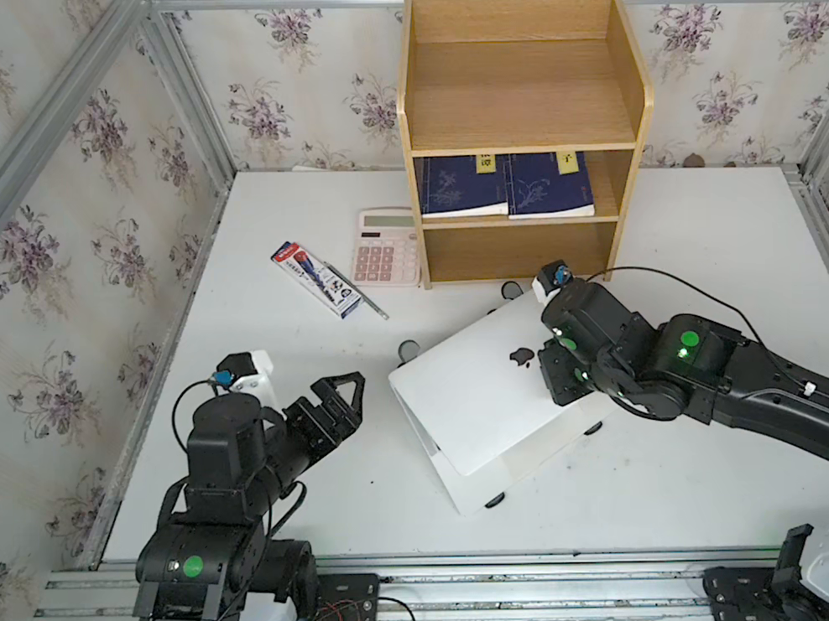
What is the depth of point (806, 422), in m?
0.466
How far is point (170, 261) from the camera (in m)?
1.073
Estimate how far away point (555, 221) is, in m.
0.923
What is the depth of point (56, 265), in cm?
80.0
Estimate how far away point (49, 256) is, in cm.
78.8
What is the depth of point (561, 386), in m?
0.662
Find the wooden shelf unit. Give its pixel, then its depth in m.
(561, 75), 0.915 m
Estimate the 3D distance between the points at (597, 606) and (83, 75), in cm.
93.8
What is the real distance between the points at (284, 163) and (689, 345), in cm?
97.4
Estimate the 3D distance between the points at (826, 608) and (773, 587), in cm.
5.7
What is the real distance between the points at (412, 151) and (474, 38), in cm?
26.2
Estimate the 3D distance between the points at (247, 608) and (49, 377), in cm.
41.1
